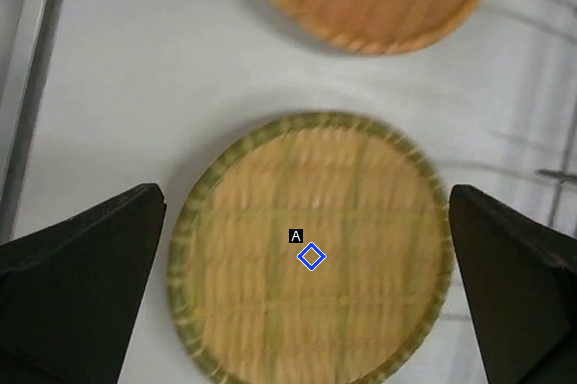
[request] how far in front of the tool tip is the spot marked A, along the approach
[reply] 53 millimetres.
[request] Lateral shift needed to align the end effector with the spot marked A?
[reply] Left 6 millimetres.
